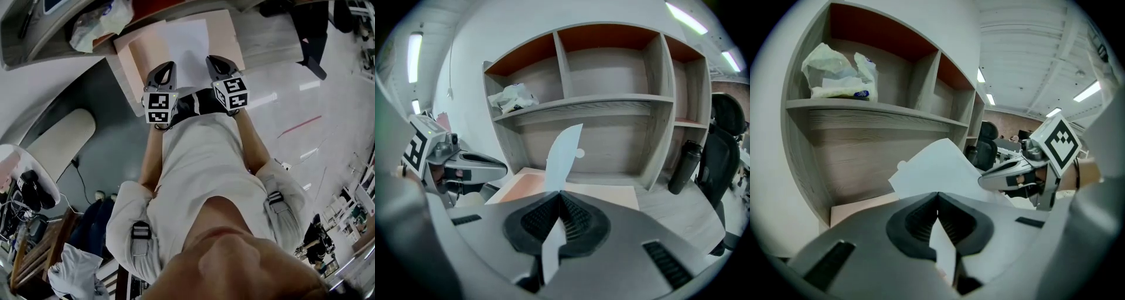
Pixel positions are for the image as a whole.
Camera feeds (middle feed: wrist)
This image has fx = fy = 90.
**Question:** Need the farther of the folder @ <524, 183> and the point at <616, 199> from the camera.
**Answer:** the folder @ <524, 183>

**Question:** Compute the depth of the crumpled plastic bag @ <512, 96> in camera coordinates. Use m.
**Answer:** 0.239 metres

**Question:** Distance of the crumpled plastic bag @ <512, 96> relative to the folder @ <524, 183>? Use m.
**Answer:** 0.340 metres

**Question:** Estimate depth: the point at <619, 200>. Use m.
**Answer:** 0.260 metres

**Question:** distance from camera to the point at <580, 107>? Use m.
**Answer:** 0.305 metres

**Question:** Tell me how far into the scene the point at <629, 86> sits, measured from the camera. Use m.
**Answer:** 0.235 metres

